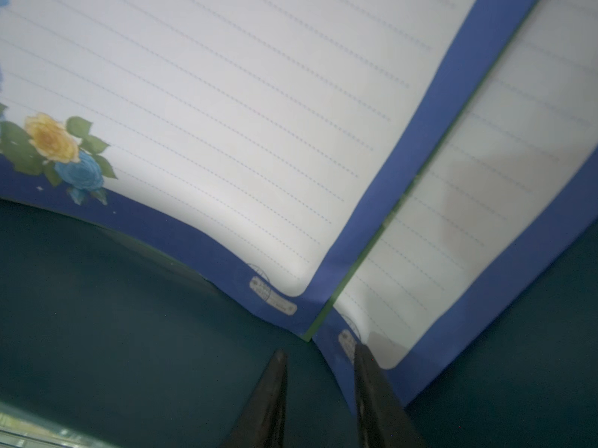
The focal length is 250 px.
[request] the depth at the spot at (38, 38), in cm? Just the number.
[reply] 10.1
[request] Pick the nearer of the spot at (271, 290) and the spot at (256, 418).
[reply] spot at (256, 418)
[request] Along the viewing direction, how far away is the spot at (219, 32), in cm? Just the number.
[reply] 8.6
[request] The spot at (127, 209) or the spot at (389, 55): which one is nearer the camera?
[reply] spot at (389, 55)
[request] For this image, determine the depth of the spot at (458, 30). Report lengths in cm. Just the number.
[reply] 6.5
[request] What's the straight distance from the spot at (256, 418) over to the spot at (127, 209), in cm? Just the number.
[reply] 11.1
